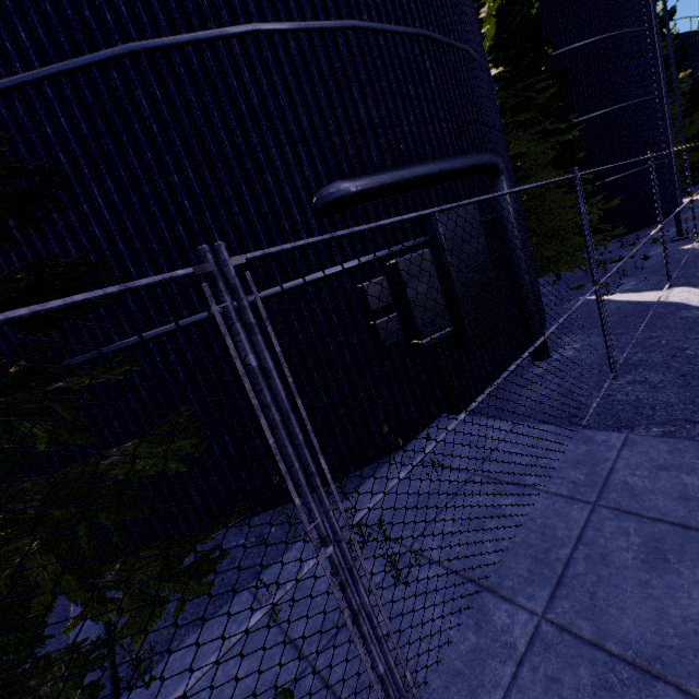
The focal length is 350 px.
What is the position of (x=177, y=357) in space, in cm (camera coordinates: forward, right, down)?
(463, -228, 11)

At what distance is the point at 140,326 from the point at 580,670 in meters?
5.25

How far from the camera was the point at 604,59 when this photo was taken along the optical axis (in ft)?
53.8

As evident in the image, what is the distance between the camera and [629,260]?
41.1 ft

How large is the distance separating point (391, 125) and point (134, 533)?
7151 mm

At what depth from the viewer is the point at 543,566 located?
282cm

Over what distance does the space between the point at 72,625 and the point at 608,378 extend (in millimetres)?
6353

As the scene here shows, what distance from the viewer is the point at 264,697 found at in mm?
2590

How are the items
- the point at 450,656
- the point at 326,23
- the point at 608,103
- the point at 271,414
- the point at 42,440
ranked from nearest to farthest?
the point at 271,414
the point at 450,656
the point at 42,440
the point at 326,23
the point at 608,103

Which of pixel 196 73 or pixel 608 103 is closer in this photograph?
pixel 196 73

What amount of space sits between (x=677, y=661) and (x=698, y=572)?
69cm

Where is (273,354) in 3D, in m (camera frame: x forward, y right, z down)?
(4.83, -1.05, 0.07)

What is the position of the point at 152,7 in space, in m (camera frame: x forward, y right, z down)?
(4.04, -2.28, -3.95)

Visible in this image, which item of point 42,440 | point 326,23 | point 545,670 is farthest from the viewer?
point 326,23

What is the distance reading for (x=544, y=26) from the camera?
52.6 feet

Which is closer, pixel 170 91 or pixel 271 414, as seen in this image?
pixel 271 414

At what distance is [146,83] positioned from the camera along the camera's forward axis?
4094 mm

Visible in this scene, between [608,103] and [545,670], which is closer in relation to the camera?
[545,670]

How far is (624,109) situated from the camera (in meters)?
17.0

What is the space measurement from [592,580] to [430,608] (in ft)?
4.02

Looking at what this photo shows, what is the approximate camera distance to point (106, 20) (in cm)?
394

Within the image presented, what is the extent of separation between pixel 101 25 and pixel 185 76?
3.11ft

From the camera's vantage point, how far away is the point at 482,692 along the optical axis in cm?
218
